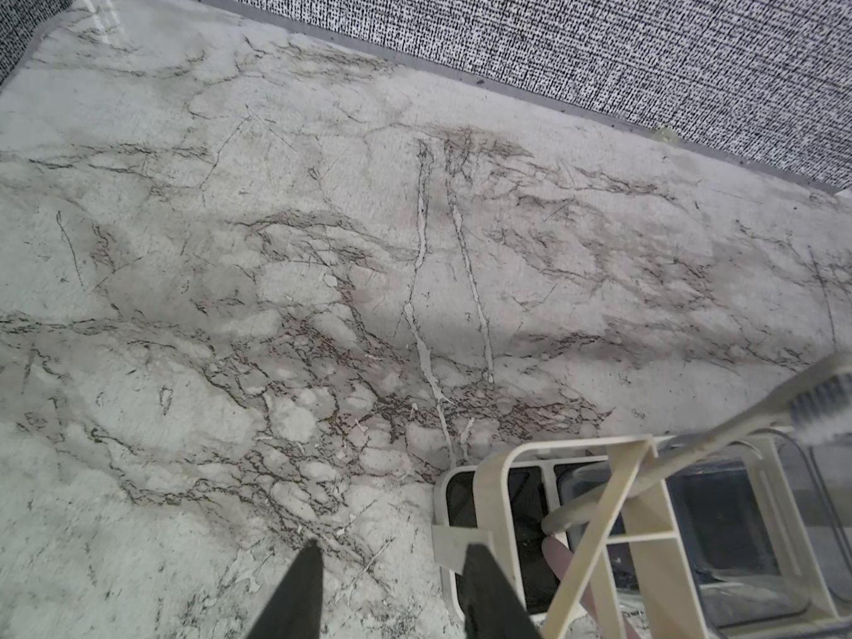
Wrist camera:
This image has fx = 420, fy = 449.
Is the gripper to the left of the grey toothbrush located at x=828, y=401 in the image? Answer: Yep.
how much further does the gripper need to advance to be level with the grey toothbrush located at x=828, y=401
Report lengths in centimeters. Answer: Around 2.9 centimeters.
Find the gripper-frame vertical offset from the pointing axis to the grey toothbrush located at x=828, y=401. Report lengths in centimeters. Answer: 2.1 centimeters up.
